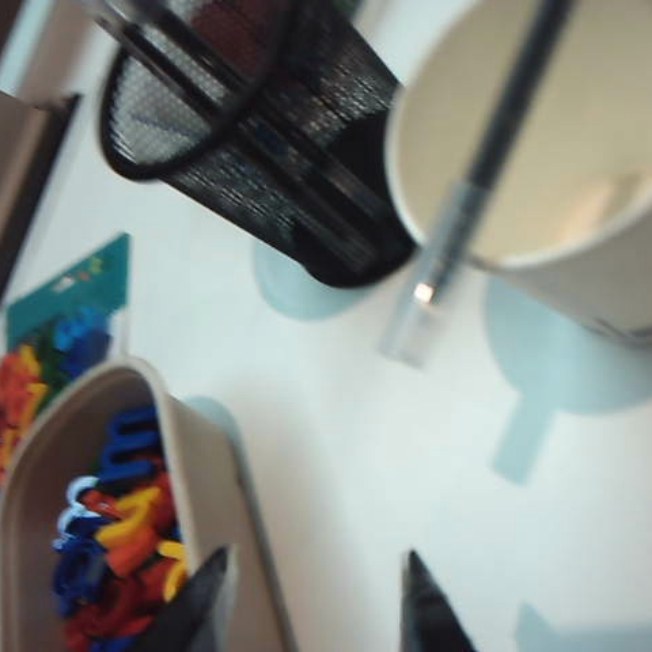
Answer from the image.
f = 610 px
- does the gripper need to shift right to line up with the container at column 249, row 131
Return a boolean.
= False
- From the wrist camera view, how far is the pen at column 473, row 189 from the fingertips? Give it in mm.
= 73
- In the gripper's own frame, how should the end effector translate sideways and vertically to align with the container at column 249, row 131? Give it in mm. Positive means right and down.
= [-27, -44]
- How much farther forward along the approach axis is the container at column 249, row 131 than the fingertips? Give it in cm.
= 11.2
